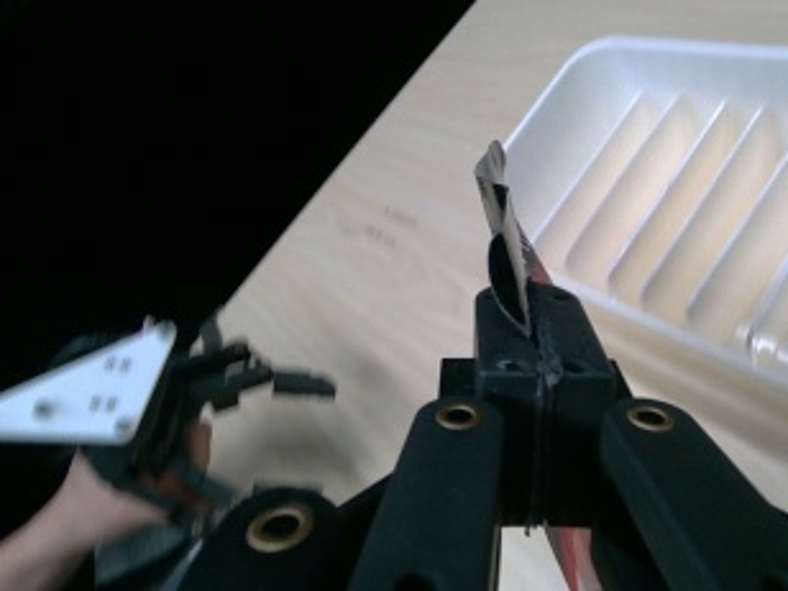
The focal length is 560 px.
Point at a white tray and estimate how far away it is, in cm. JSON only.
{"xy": [786, 211], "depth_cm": 29.8}
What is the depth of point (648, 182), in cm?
33.1
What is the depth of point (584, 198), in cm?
33.3
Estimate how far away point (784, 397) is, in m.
0.28
